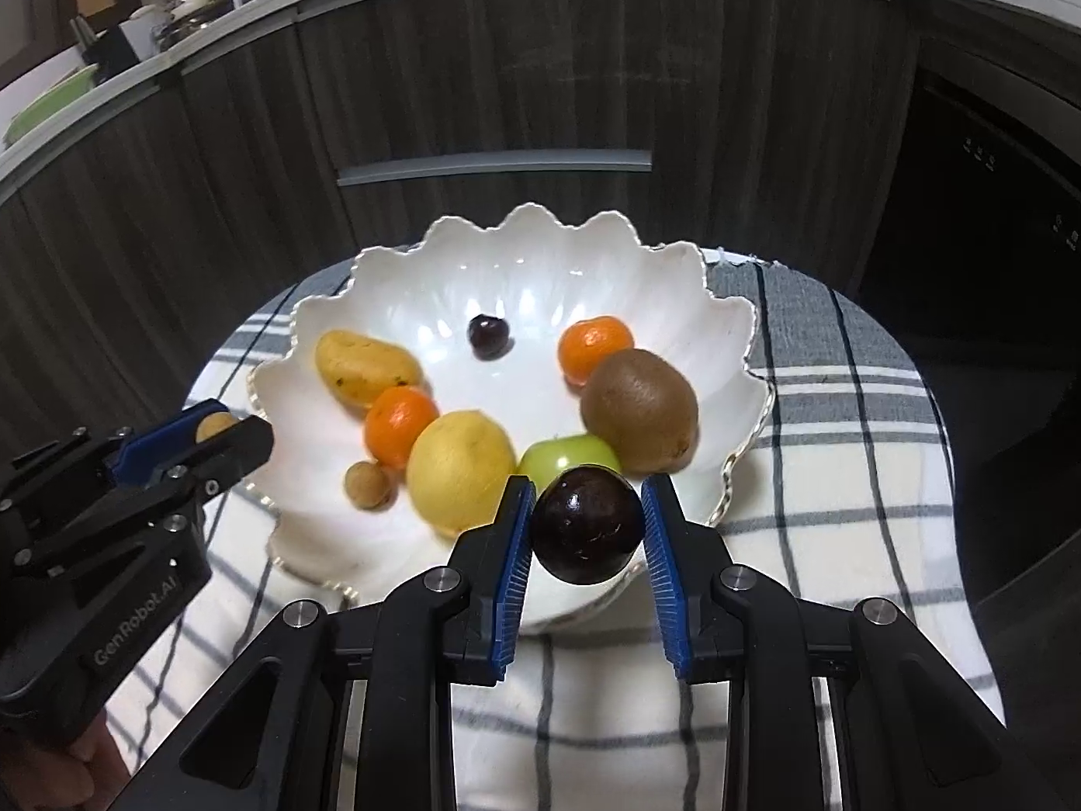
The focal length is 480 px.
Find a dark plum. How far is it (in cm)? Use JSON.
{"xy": [586, 531], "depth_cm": 10.2}
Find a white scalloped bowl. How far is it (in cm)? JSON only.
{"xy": [538, 272], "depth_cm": 33.3}
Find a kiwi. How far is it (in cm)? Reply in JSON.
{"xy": [638, 404], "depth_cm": 22.2}
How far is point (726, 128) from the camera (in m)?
0.650
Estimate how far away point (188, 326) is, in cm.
79.0
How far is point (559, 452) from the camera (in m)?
0.208
